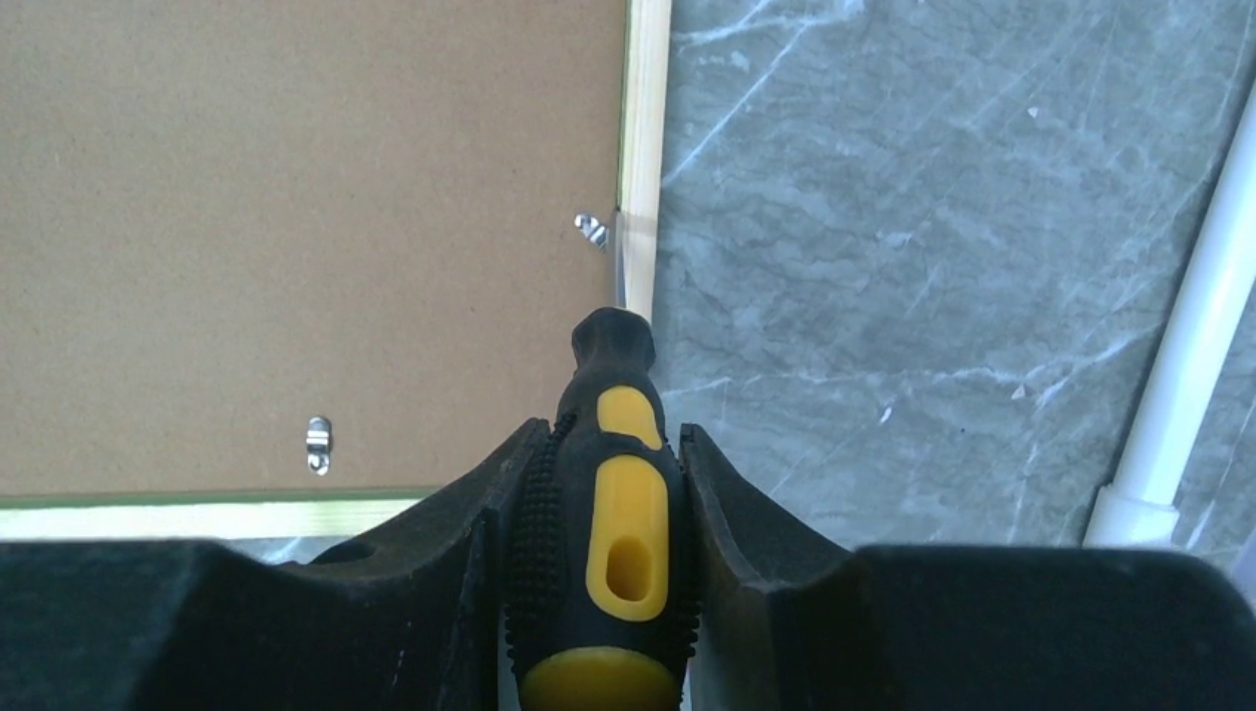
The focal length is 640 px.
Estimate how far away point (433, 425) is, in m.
0.260
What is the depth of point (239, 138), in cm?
22.4
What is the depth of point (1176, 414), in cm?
31.3
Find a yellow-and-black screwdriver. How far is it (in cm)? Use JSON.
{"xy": [582, 544], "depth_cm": 7.7}
